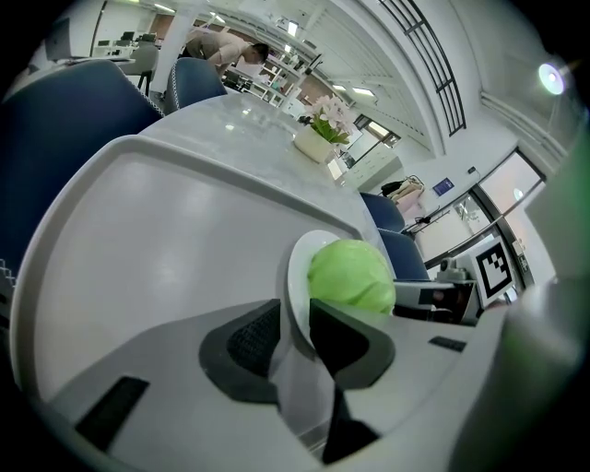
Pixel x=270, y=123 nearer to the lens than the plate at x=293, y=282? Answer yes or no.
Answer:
no
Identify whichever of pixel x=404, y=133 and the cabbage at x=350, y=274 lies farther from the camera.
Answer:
pixel x=404, y=133
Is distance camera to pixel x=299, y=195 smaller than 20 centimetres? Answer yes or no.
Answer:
no
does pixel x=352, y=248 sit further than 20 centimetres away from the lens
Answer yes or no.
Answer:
no
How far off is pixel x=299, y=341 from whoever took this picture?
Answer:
11.0 centimetres
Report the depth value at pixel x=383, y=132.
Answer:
359.1 centimetres
